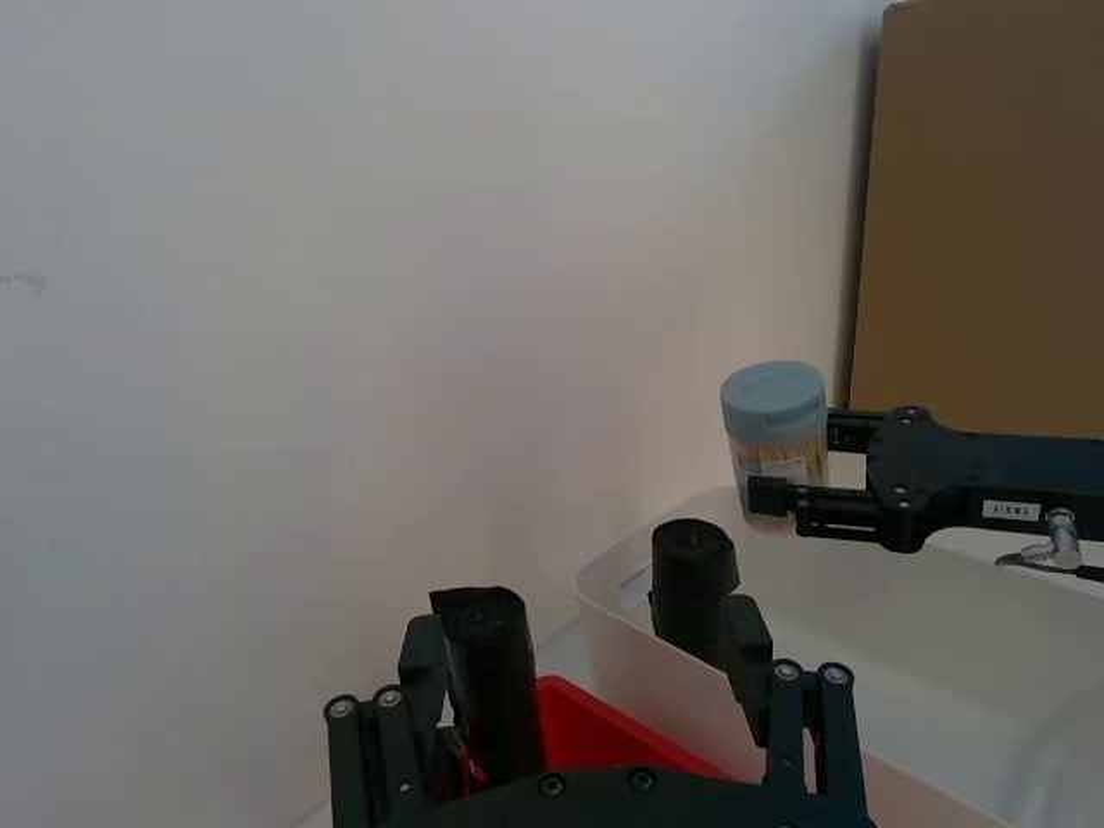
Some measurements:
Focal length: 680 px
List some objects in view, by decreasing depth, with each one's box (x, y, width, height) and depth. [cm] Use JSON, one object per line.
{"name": "brown cardboard box", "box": [850, 0, 254, 438], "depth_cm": 76.0}
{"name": "white plastic bin", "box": [576, 488, 528, 340], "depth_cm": 47.2}
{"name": "red plastic bin", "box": [536, 676, 194, 102], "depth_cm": 41.4}

